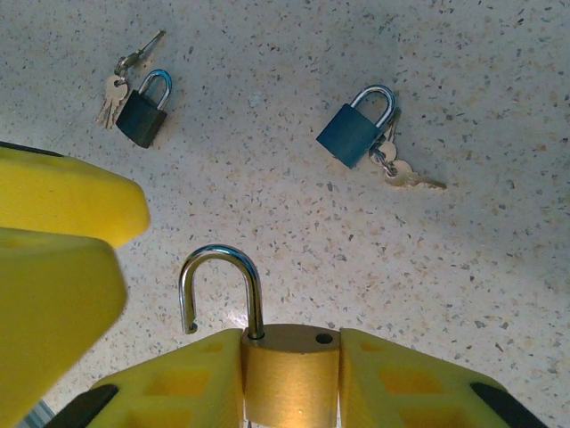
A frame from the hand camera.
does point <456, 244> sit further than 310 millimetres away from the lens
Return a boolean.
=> false
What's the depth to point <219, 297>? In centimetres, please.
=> It's about 22 centimetres away.
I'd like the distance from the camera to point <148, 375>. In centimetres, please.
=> Around 7 centimetres.
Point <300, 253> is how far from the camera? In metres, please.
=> 0.20 metres or so.
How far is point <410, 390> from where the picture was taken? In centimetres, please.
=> The depth is 7 centimetres.
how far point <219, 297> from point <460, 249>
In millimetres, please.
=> Roughly 138 millimetres in a straight line.
